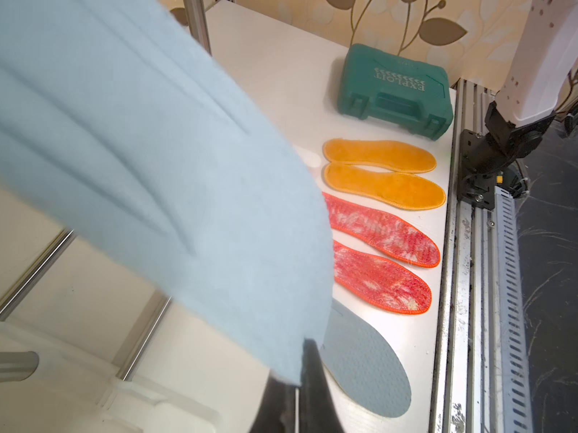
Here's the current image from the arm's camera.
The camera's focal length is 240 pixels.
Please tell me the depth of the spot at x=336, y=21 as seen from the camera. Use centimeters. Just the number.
68.1

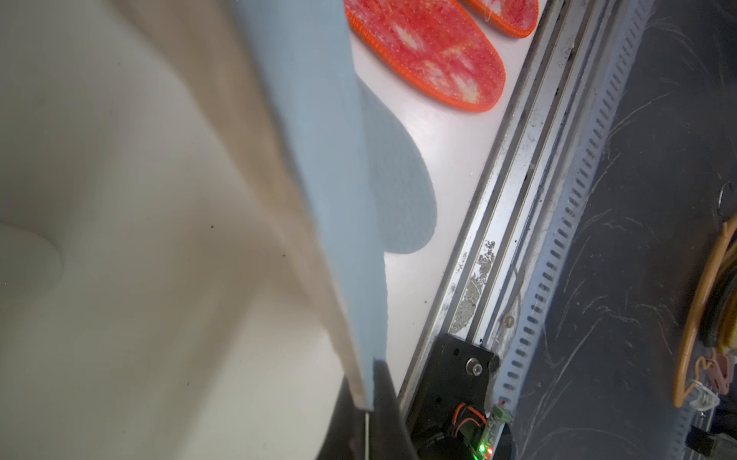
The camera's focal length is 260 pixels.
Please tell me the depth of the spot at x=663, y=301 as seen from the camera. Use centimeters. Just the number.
33.8

